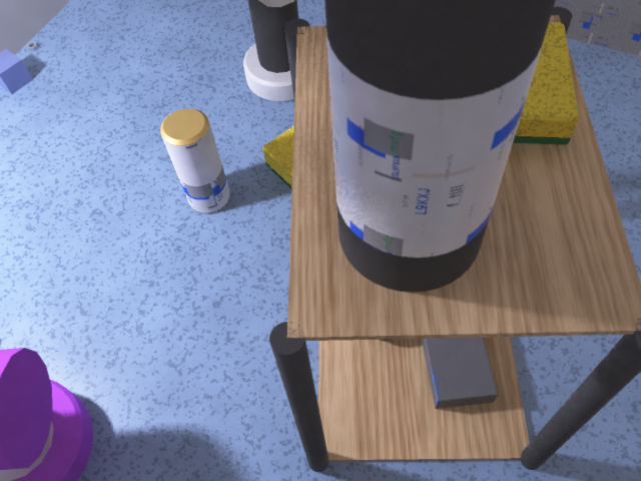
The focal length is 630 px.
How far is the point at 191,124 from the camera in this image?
67.0 cm

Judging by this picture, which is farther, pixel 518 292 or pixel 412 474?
pixel 412 474

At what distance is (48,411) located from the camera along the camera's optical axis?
22.10 inches

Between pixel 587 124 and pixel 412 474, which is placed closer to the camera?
pixel 587 124

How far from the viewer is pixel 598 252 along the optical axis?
14.60 inches

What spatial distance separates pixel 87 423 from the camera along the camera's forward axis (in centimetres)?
62.2

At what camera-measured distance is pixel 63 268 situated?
29.19 inches

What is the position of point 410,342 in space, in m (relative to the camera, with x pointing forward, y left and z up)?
(0.662, -0.095, -0.108)

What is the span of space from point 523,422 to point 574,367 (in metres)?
0.085

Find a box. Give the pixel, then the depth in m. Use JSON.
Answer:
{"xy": [459, 372], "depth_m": 0.616}

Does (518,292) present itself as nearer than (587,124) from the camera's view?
Yes

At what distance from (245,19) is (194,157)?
378 millimetres

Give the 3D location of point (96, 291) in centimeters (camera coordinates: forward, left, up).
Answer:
(72.2, 25.8, -5.8)

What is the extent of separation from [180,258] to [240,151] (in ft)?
0.561

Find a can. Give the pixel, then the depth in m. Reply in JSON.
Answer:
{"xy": [195, 159], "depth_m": 0.683}

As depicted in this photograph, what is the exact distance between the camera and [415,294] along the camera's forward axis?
36.3 cm

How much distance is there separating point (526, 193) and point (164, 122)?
419 millimetres

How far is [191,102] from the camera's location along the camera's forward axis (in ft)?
2.869

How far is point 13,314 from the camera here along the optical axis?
712 mm
